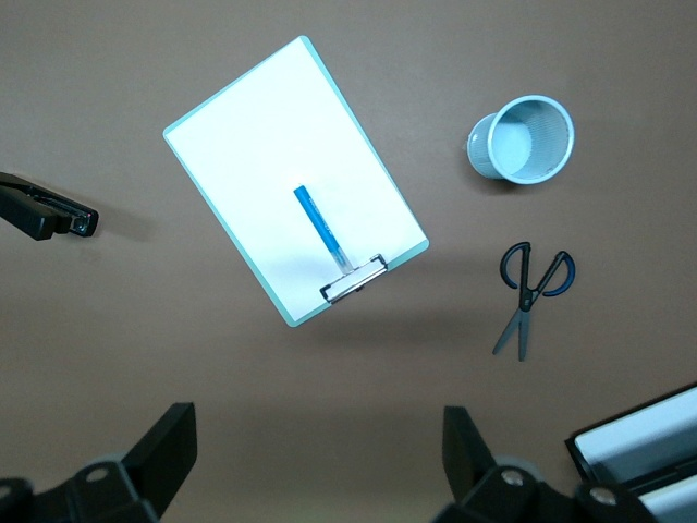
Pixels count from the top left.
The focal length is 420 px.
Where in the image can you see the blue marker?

column 321, row 228

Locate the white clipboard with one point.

column 295, row 175

